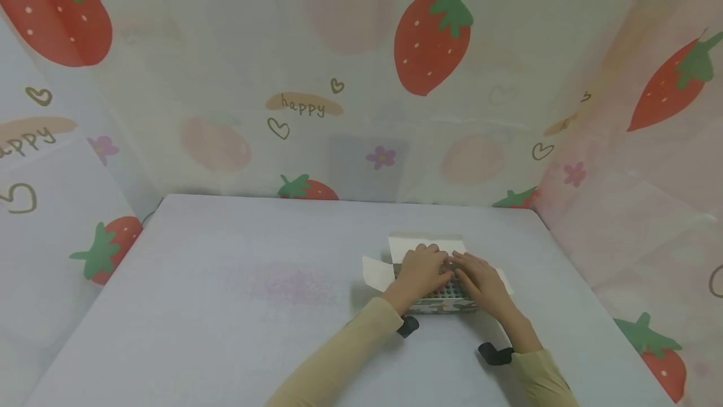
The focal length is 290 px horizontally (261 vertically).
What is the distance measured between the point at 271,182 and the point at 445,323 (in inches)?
21.34

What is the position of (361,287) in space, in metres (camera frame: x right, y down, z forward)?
(-0.009, 0.191, 0.598)

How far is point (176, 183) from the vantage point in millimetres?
728

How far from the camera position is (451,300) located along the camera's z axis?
1.765 ft

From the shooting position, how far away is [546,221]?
799 millimetres

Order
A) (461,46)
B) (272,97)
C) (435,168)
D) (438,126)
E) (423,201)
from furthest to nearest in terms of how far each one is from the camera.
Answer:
(423,201)
(435,168)
(438,126)
(272,97)
(461,46)

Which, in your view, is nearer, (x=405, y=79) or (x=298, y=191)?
(x=405, y=79)

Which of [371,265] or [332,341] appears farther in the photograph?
[371,265]

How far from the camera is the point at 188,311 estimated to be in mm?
525

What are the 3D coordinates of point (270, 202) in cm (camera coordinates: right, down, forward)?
(-25.7, -0.4, 78.5)

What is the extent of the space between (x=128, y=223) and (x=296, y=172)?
1.249ft

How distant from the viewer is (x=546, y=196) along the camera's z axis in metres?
0.82

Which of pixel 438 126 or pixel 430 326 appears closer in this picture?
pixel 430 326

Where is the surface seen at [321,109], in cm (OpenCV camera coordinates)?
(-8.9, -20.9, 58.0)

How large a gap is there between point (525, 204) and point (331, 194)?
55.1 centimetres

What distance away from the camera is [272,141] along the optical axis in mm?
654

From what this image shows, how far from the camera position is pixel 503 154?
0.69 m

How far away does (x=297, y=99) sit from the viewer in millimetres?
569

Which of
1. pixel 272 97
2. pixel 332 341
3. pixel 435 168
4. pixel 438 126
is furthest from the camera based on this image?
pixel 435 168

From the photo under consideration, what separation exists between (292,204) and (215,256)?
0.25m

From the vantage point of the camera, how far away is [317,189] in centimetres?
76.0

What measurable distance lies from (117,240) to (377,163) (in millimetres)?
582

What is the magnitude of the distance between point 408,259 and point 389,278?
0.05 meters
